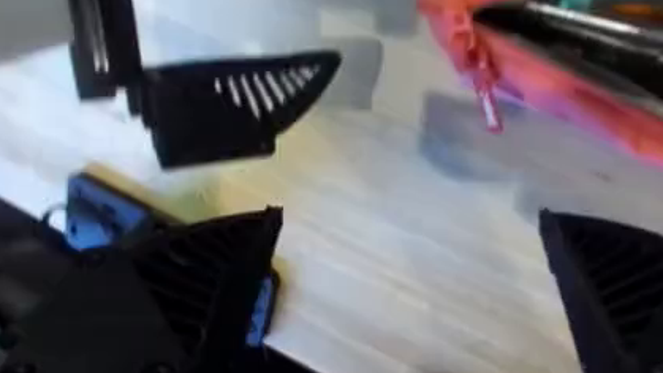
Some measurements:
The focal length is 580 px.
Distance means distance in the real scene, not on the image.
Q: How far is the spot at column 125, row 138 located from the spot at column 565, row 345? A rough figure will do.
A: 36cm.
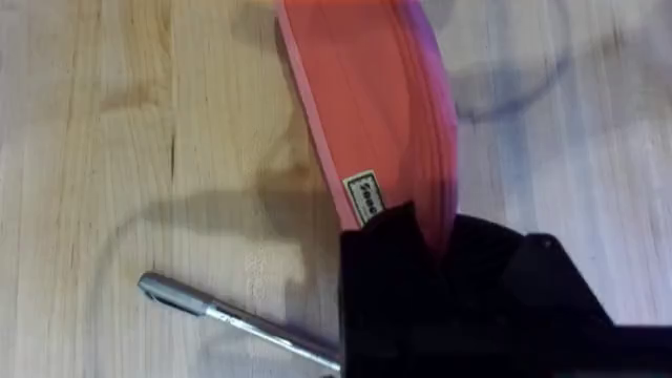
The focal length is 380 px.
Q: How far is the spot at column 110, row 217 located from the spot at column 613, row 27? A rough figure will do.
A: 40cm.
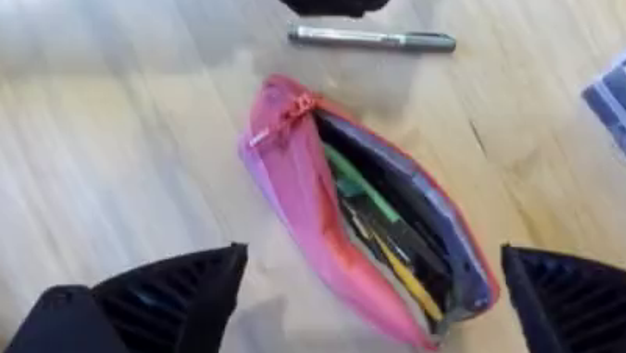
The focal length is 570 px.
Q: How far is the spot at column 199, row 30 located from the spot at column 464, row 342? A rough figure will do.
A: 33cm.
